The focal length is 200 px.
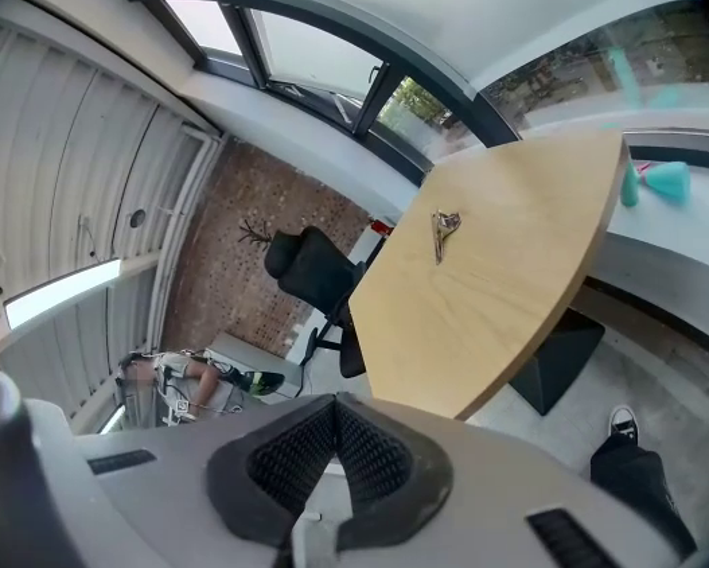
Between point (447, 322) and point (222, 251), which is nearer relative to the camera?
point (447, 322)

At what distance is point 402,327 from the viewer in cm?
44.1

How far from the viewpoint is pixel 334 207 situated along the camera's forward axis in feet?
8.914

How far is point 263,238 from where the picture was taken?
2380 mm

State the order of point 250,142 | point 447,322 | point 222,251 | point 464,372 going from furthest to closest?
point 222,251 > point 250,142 > point 447,322 > point 464,372

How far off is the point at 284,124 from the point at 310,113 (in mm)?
219

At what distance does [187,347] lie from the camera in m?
2.868

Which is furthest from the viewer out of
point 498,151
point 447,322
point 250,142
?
point 250,142

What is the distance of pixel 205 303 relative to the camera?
273.8 cm

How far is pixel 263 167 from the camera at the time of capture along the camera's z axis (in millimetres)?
2381

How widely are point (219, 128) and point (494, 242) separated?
329.8 cm

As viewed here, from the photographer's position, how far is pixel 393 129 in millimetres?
1457

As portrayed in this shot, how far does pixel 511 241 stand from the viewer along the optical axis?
0.286m

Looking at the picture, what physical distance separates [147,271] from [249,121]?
8.650 feet

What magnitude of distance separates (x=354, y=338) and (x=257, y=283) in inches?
84.95

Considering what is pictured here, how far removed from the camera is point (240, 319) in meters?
2.931

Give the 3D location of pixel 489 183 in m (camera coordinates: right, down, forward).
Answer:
(0.299, -0.222, 0.390)

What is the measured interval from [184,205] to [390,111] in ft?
8.269

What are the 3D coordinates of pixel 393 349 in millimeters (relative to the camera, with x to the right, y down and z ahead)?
(86, 142, 430)

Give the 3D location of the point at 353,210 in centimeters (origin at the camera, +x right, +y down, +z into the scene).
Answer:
(-1.1, -102.3, 277.2)

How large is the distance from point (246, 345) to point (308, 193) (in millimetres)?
2553

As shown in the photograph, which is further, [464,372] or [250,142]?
[250,142]

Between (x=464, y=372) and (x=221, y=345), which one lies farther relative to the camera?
(x=221, y=345)
